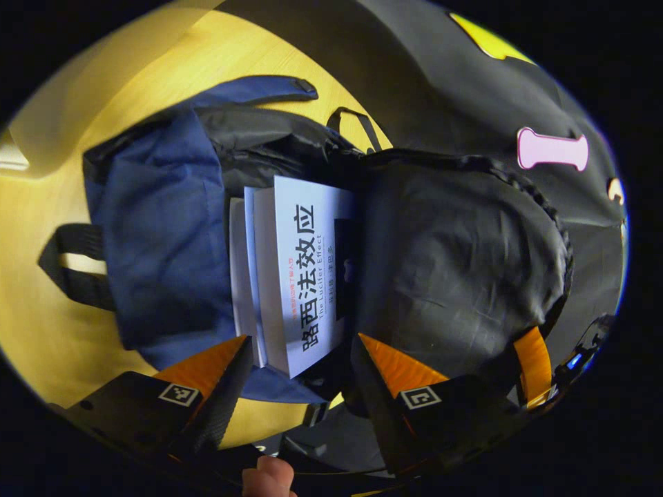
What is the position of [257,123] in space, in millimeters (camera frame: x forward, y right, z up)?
(144, -57, 117)

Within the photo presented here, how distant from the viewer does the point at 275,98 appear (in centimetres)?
19.6

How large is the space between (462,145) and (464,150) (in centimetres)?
2.8

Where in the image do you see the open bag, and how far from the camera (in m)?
(159, 228), 0.113 m

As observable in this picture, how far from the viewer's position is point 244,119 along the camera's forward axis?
0.137 m

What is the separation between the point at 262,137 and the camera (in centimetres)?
15.1

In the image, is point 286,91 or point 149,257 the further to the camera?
point 286,91

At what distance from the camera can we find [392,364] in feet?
0.325

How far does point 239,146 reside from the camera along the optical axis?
0.147 meters

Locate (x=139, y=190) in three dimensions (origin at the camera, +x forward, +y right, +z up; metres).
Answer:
(0.098, -0.124, 0.045)

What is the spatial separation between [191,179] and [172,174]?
0.016 meters

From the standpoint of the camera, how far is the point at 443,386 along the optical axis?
6.6 cm

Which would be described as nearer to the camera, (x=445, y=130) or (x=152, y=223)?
(x=152, y=223)

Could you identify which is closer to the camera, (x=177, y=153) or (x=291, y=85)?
(x=177, y=153)

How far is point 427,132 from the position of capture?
41.9 centimetres

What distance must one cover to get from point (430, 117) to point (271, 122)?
1.303ft

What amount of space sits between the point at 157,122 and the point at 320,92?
0.278 m

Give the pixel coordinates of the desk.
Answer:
(34, 276)

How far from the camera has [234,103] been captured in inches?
6.12
